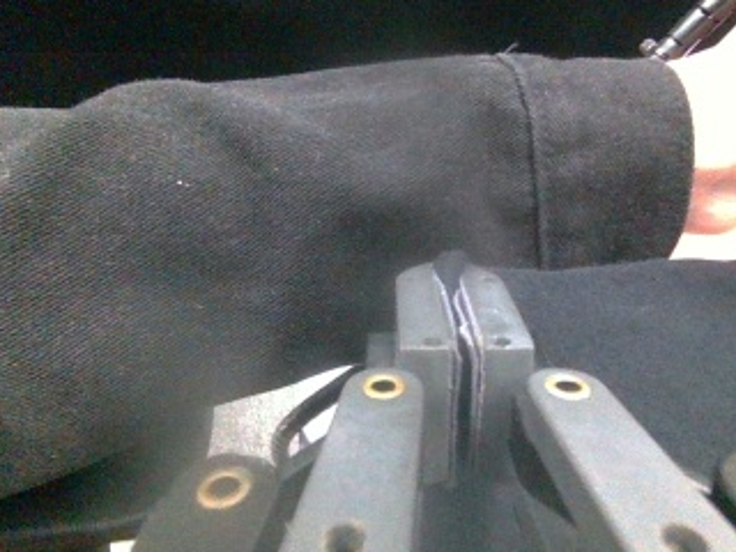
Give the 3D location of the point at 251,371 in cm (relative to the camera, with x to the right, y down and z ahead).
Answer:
(-3.1, 2.6, 13.8)

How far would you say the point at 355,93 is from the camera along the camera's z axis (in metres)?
0.140

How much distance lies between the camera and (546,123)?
0.432ft

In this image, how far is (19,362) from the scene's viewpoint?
0.385 ft

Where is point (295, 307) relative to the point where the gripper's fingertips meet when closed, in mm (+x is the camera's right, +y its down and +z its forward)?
(-35, 0, 23)

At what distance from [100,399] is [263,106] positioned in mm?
82

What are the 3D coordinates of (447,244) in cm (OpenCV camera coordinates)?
(2.2, -0.9, 13.7)

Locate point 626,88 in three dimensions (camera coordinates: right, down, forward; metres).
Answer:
(0.074, -0.054, 0.138)

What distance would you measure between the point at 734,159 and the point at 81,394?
0.188 meters

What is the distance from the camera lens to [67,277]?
0.119m

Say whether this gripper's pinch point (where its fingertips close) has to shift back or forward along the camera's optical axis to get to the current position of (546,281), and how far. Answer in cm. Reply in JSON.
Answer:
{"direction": "forward", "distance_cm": 2.6}

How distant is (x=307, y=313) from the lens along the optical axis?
13.6cm

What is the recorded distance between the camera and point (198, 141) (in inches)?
4.85

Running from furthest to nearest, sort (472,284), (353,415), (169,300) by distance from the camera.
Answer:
(169,300) → (472,284) → (353,415)

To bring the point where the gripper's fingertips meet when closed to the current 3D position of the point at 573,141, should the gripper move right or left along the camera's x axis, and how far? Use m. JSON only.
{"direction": "right", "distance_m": 0.041}

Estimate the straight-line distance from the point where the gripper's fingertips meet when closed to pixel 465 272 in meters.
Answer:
0.012

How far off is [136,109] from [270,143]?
0.032 metres

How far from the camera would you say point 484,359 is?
0.079m

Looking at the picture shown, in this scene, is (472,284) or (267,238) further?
(267,238)

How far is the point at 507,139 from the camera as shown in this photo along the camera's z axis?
13.4 centimetres

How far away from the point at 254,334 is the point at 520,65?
0.342 feet

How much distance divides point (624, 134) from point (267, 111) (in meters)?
0.096

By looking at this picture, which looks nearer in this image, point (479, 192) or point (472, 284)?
point (472, 284)

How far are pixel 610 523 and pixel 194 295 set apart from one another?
0.346ft

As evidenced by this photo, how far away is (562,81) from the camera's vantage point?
13.7 centimetres

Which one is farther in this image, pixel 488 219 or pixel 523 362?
pixel 488 219

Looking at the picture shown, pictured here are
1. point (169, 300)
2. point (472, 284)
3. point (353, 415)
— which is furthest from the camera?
point (169, 300)
